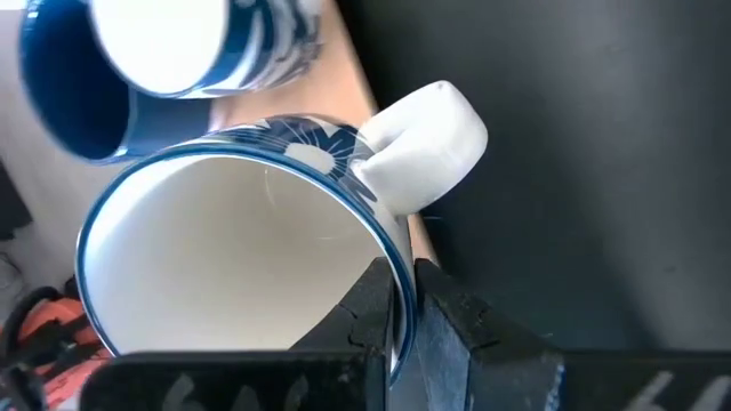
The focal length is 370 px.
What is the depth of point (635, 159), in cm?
24.3
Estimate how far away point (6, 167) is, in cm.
186.0
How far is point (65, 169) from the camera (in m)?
1.70
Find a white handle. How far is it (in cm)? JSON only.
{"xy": [427, 144], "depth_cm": 10.4}
